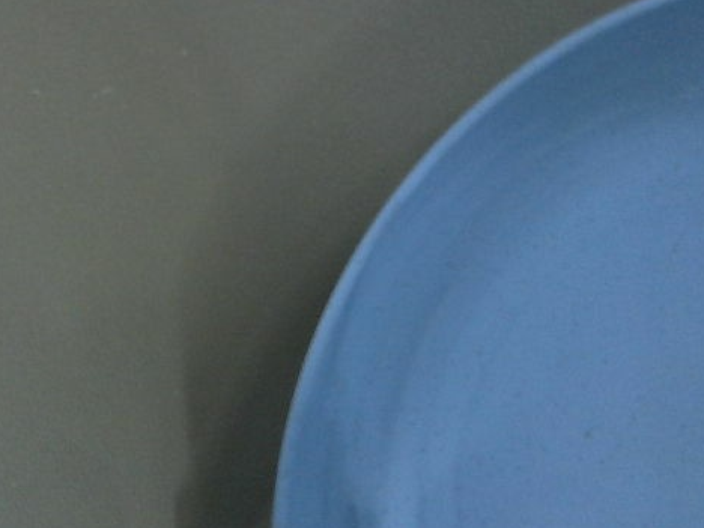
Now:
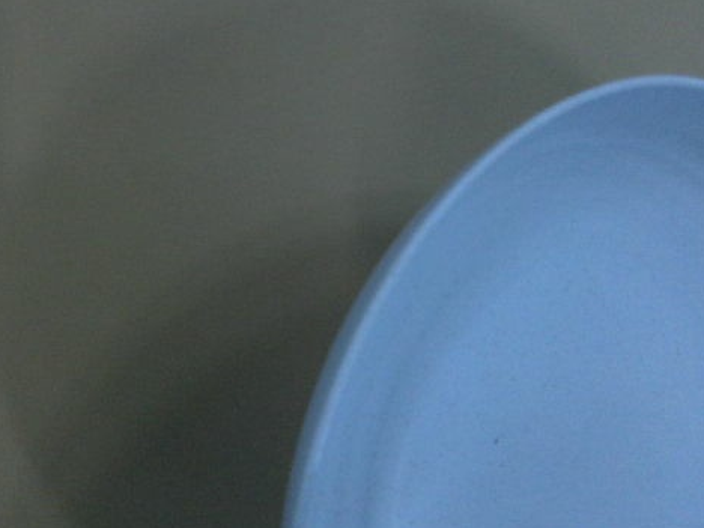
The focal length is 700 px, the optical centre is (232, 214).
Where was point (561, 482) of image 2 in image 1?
out of view
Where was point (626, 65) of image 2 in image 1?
out of view
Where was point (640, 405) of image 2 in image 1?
out of view
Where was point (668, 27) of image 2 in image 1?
out of view
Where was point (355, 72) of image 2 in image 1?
out of view
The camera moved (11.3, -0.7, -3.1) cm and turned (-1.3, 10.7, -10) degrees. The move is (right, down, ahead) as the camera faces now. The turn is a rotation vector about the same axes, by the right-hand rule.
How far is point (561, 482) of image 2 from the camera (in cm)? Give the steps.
Match in image 1: out of view, so can't triangulate
Depth ~ 19.9 cm
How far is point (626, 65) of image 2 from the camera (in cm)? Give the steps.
Match in image 1: out of view, so can't triangulate
Depth ~ 24.9 cm
